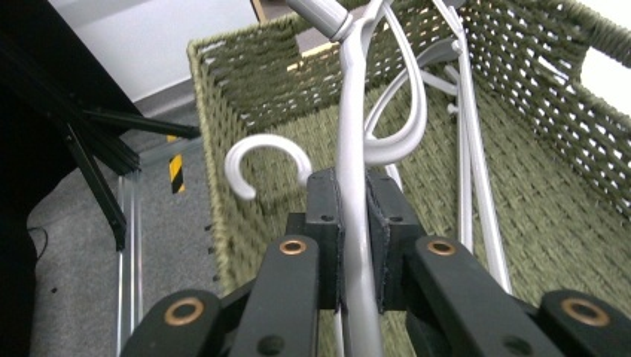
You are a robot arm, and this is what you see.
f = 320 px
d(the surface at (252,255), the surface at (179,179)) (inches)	41.9
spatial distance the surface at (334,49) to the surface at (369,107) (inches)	2.8
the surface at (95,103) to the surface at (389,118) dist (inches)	42.5
